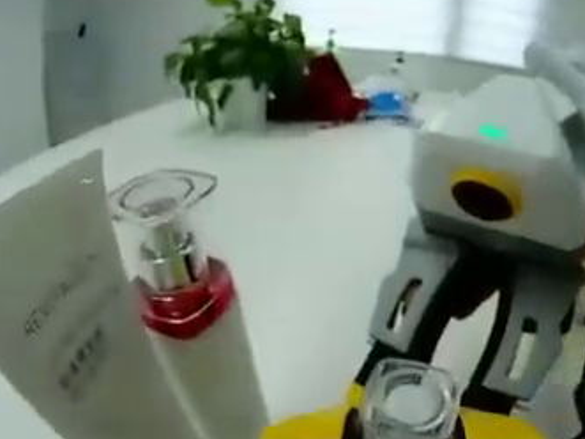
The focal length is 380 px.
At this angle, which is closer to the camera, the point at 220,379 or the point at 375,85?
the point at 220,379

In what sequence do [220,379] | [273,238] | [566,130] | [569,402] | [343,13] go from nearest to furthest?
[566,130]
[220,379]
[569,402]
[273,238]
[343,13]

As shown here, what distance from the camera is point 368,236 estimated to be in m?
0.429

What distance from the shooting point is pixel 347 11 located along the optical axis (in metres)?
2.069

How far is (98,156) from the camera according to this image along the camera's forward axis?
0.324 feet

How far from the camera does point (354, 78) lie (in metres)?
2.235

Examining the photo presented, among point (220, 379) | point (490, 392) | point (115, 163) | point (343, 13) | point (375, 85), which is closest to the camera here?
point (490, 392)

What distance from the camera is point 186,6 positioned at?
2.345 m

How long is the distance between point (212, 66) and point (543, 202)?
86.5 centimetres

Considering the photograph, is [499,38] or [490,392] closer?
[490,392]

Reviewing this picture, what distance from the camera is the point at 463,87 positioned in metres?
2.028

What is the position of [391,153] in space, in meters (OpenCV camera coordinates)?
(0.194, -0.134, 0.724)

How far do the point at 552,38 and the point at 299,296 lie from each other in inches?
92.51

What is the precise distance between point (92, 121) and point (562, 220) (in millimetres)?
3605

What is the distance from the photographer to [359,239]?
423mm

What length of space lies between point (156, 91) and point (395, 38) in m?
1.801

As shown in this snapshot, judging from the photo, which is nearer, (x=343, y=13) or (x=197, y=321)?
(x=197, y=321)

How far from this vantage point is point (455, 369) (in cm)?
24.2

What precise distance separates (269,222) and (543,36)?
7.336 feet

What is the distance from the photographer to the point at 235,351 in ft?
0.490

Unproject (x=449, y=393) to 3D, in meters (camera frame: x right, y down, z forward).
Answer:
(0.046, 0.055, 0.100)

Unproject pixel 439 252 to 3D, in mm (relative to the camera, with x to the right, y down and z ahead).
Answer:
(67, 15, 162)

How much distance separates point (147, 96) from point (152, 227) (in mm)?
3013
